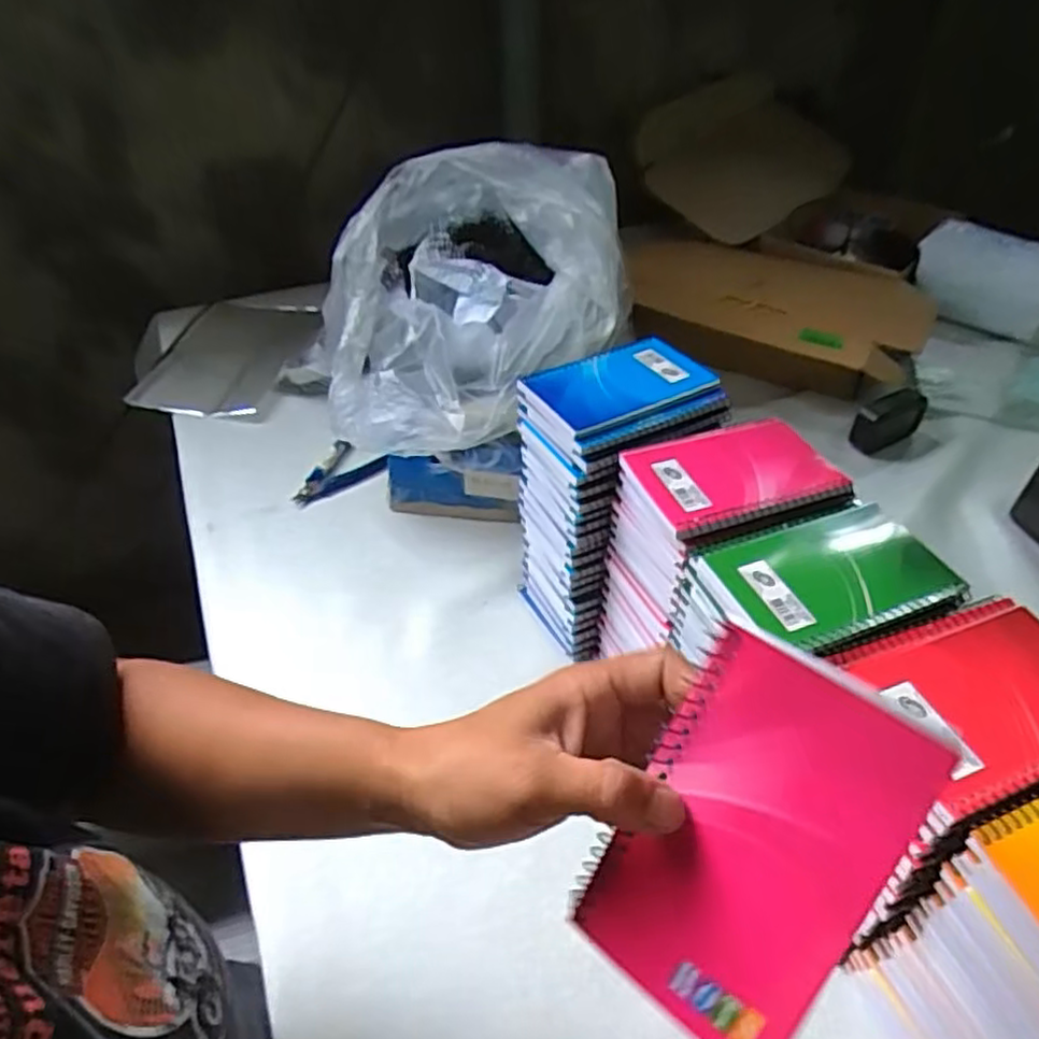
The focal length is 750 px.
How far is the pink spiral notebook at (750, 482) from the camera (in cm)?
50.2
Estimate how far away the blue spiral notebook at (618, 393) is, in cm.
56.6
